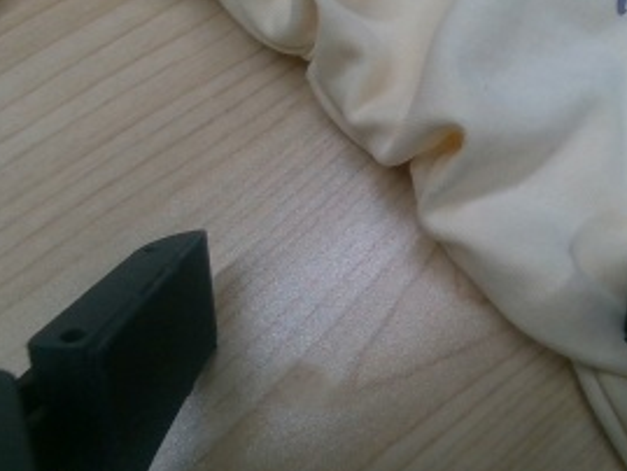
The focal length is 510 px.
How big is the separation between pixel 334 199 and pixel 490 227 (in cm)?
3.7

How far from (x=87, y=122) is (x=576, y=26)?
11.2cm

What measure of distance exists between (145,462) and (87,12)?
0.115m

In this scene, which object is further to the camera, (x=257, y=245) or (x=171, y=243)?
(x=257, y=245)

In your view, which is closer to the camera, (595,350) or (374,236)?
(595,350)

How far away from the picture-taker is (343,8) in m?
0.100

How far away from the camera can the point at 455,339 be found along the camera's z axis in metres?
0.101

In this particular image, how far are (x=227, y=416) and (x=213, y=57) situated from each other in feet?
0.277

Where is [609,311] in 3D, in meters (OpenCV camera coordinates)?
(0.053, 0.014, 0.085)

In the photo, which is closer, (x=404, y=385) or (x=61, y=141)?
(x=404, y=385)

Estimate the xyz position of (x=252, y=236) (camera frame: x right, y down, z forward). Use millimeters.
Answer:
(-13, 0, 112)

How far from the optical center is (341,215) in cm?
11.2

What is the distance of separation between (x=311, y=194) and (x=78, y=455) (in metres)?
0.067

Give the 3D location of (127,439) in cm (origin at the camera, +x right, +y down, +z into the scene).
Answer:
(-2.3, 2.6, 6.7)

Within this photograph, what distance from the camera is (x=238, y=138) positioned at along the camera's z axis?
0.394ft

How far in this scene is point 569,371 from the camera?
0.293 ft

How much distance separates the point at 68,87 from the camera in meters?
0.129

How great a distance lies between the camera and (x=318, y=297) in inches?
4.17

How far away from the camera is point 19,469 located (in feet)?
0.167

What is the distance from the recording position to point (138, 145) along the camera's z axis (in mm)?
121
